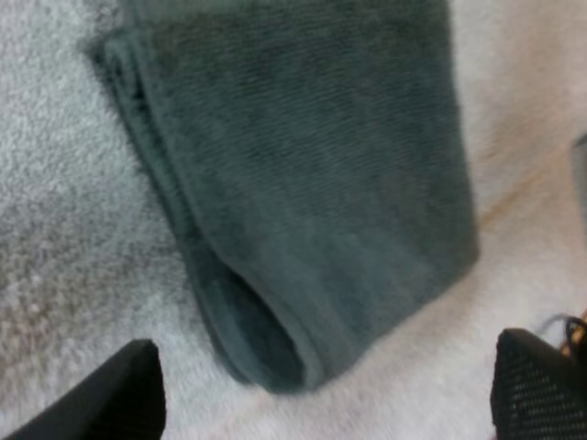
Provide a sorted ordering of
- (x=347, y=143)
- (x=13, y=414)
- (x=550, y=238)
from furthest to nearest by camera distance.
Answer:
(x=550, y=238) > (x=347, y=143) > (x=13, y=414)

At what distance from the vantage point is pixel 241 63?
0.662 ft

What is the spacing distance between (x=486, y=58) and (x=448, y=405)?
0.205m

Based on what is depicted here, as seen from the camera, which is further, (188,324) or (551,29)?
(551,29)

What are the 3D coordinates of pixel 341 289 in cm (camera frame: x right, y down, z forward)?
(1.5, 2.5, 23.5)

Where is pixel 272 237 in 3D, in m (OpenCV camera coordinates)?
(-0.013, 0.003, 0.213)

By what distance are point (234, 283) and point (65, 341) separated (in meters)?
0.059

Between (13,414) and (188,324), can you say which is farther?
(188,324)

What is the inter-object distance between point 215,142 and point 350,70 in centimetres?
7.5

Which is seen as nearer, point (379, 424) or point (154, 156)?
point (154, 156)

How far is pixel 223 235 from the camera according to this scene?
200 mm

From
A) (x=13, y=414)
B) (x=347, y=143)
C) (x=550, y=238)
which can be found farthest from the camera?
(x=550, y=238)

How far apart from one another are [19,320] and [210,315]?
6.2 cm

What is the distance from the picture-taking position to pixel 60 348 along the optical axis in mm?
172

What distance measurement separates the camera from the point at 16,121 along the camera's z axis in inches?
6.54

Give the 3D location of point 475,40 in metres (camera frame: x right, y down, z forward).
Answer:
(0.099, -0.111, 0.330)

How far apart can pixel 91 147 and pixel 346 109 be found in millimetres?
105

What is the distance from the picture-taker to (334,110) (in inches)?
9.09

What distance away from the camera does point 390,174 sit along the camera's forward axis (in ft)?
0.833

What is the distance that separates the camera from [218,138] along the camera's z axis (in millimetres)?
197

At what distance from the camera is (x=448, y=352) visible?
0.310m

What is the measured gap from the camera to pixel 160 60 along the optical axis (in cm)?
18.4

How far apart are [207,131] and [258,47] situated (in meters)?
0.038
